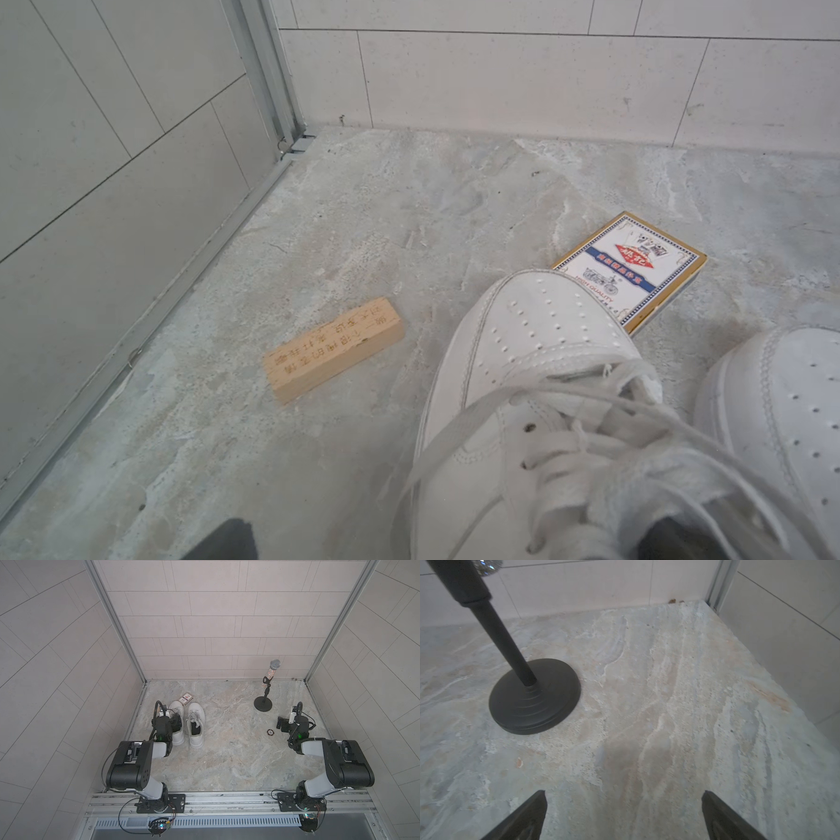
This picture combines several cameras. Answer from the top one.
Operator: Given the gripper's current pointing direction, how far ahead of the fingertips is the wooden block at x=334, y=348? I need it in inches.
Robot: Approx. 4.9 inches
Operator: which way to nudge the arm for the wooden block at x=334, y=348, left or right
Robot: Left
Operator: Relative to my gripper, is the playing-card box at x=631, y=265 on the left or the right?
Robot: Right
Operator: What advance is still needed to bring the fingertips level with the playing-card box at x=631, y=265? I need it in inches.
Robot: Approx. 6.9 inches
